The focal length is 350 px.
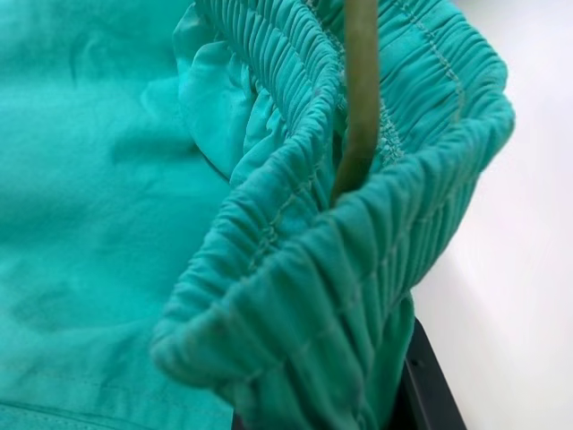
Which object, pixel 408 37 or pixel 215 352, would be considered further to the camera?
pixel 408 37

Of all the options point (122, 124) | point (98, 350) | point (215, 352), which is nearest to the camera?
point (215, 352)

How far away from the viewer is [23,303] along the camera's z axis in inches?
4.38

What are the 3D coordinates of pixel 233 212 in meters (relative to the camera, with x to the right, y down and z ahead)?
(-0.008, 0.000, 0.060)

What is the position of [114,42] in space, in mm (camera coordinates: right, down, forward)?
(-74, -76, 153)

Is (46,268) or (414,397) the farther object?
(46,268)

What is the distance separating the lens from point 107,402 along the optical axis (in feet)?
0.320

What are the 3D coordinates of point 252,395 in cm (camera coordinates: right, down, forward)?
(-0.5, 2.7, 5.3)

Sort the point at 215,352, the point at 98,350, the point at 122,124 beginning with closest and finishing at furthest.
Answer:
the point at 215,352 < the point at 98,350 < the point at 122,124

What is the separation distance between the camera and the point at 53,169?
0.434ft

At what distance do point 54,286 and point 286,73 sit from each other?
0.101 meters

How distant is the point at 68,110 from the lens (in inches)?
5.64

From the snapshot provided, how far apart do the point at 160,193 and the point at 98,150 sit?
3.2cm

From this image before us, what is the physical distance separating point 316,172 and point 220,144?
0.223 feet

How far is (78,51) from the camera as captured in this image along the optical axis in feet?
0.497

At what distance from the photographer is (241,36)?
120 mm

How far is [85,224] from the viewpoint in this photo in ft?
0.412

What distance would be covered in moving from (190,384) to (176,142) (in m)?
0.105

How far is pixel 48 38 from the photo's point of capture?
5.95 inches

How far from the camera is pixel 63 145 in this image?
13.6 cm

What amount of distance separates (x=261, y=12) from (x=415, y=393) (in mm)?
110

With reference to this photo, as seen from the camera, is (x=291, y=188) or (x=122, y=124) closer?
(x=291, y=188)

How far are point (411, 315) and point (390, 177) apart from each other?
0.090 ft
